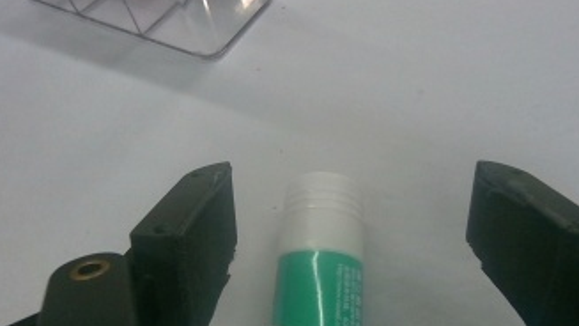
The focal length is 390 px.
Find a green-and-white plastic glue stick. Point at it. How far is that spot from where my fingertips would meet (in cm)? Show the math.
Where the fingertips would meet: at (355, 213), depth: about 11.2 cm
Green-and-white plastic glue stick: at (319, 305), depth: about 9.7 cm
Forward = object depth - fingertip depth = 9.7 - 11.2 = -1.5 cm
Right of the fingertips: about -1.0 cm
Down from the fingertips: about 2.2 cm
Total distance = sqrt(forward^2 + right^2 + down^2) = sqrt((-1.5)^2 + (-1.0)^2 + 2.2^2) = 2.8 cm
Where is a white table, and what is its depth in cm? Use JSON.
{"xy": [482, 85], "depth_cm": 17.1}
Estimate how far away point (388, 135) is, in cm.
15.7
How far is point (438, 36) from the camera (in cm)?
18.9
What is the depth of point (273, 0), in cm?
20.5
